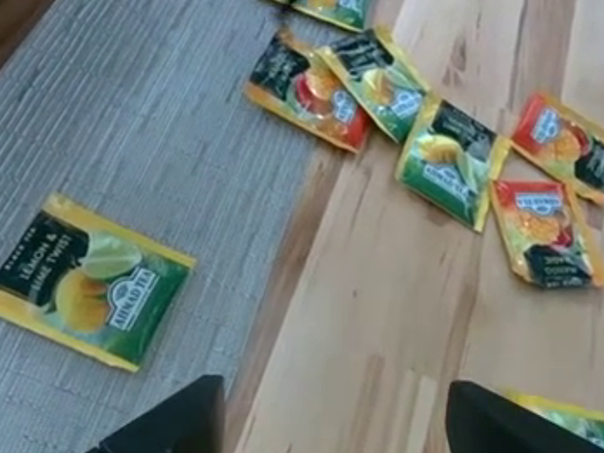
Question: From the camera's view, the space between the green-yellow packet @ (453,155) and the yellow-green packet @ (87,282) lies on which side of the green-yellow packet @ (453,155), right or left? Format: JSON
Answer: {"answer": "left"}

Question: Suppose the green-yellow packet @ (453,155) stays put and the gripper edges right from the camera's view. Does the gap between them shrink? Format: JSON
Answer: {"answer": "yes"}

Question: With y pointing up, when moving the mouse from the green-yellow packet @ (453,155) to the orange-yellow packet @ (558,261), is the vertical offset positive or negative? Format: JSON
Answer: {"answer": "negative"}

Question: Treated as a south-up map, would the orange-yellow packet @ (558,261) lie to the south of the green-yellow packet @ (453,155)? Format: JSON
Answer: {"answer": "no"}

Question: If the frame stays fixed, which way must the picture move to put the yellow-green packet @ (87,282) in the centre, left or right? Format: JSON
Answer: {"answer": "right"}

